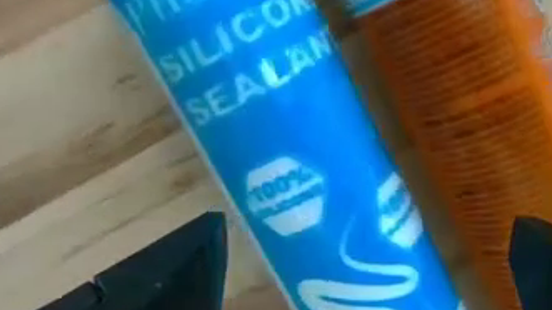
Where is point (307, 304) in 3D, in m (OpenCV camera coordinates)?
(0.008, 0.037, 0.133)

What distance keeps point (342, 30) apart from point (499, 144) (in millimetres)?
57

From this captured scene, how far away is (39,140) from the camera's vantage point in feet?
0.52

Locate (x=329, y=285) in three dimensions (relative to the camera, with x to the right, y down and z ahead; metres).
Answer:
(0.013, 0.031, 0.128)

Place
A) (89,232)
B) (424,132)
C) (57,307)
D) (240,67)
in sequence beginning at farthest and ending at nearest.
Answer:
(89,232)
(424,132)
(240,67)
(57,307)

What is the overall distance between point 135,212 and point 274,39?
0.250ft

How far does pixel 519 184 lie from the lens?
0.13m

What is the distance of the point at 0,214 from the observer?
161 millimetres

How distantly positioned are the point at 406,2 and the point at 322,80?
0.03 m

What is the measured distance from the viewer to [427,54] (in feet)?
0.41

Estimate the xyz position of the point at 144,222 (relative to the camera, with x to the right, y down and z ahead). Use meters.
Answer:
(-0.038, 0.020, 0.164)

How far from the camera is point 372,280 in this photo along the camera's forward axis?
0.13m

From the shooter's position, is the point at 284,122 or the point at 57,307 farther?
the point at 284,122

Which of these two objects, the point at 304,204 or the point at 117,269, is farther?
the point at 304,204

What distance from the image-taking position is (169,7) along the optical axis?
4.42 inches

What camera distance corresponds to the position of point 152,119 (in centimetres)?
15.9

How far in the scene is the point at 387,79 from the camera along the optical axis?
0.457 feet

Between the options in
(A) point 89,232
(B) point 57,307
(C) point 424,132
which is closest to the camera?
(B) point 57,307

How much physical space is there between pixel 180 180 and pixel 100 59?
0.133ft

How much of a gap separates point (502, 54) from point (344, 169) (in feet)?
0.15

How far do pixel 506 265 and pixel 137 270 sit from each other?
0.10 m

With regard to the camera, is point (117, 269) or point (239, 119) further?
point (239, 119)

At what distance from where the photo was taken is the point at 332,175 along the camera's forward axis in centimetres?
12.0
